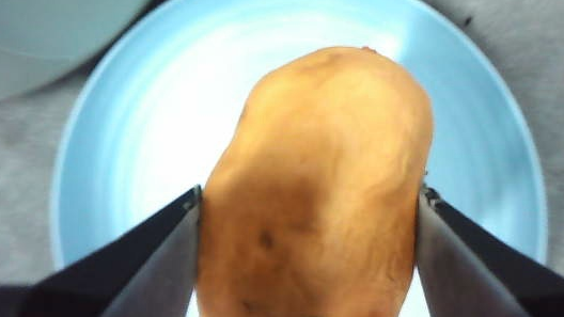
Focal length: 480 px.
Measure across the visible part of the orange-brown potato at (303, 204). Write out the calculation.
Real size: about 5.4 cm
Edges: (203, 190), (416, 221)
Apparent size = sqrt((416 - 203)^2 + (221 - 190)^2) = 215 px
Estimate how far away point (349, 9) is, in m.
0.208
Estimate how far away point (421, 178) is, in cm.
12.5
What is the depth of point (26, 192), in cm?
24.6
